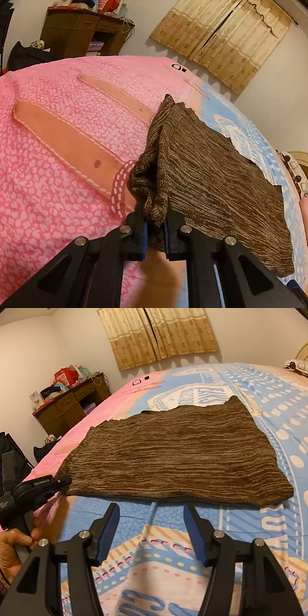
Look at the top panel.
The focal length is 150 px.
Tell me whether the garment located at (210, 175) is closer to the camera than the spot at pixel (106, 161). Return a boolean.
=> False
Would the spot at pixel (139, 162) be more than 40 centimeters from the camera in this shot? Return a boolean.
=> False
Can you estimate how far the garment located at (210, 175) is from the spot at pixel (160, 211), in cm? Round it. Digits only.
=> 14
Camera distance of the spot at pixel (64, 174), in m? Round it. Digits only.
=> 0.11
